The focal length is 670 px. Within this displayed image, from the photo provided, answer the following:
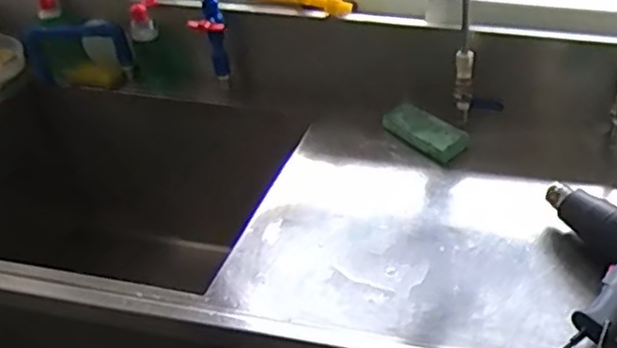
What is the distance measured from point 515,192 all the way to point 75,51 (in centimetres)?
81.2

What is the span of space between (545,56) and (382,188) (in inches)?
23.13

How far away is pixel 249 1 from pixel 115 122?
1.067ft

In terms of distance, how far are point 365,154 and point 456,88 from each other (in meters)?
0.186

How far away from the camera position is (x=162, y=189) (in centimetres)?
135.9

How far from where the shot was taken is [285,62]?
1207 millimetres

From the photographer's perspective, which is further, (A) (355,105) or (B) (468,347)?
(A) (355,105)

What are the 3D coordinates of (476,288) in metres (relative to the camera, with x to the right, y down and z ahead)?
(0.216, 0.146, 0.831)

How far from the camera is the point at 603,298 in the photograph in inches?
29.16

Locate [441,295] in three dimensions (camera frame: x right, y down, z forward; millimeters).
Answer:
(169, 155, 828)

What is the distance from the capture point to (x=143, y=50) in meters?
1.306

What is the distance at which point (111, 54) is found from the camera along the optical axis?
1.297 meters

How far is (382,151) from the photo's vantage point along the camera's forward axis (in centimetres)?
110.7

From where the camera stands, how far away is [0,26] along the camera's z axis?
4.804 feet

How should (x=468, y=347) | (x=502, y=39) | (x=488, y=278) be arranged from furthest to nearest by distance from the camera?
(x=502, y=39)
(x=488, y=278)
(x=468, y=347)

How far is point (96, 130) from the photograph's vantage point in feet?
4.125

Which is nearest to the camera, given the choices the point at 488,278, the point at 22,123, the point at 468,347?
the point at 468,347

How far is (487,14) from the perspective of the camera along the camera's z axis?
3.542 feet

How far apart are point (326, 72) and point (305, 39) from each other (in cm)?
6.7

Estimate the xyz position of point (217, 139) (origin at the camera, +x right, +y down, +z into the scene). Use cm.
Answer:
(-16.8, -6.4, 130.6)

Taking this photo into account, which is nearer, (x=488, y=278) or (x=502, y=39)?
(x=488, y=278)

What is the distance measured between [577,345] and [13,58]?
42.36 inches
